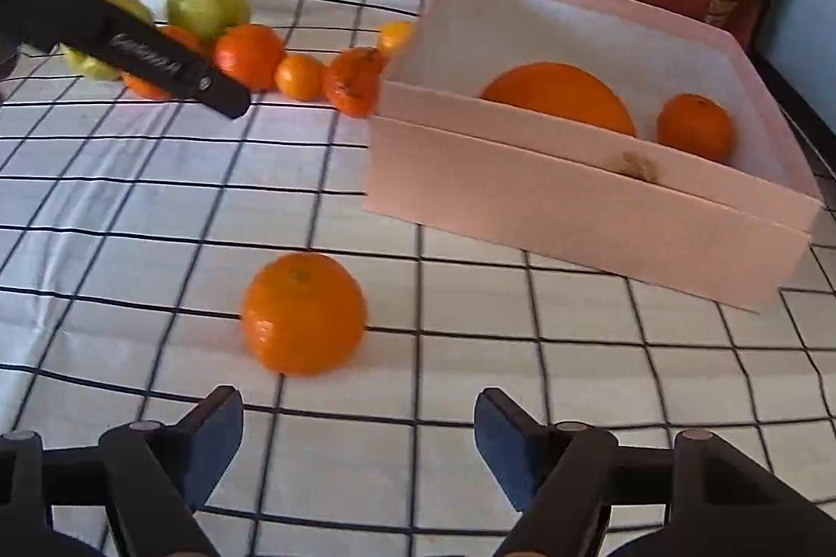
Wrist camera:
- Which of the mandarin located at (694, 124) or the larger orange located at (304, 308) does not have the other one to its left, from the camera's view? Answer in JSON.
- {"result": "the larger orange"}
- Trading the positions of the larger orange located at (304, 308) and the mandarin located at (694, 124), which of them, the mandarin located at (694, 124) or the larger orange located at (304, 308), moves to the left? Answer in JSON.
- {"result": "the mandarin"}
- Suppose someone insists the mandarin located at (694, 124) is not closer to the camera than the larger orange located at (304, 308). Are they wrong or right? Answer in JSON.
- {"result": "right"}
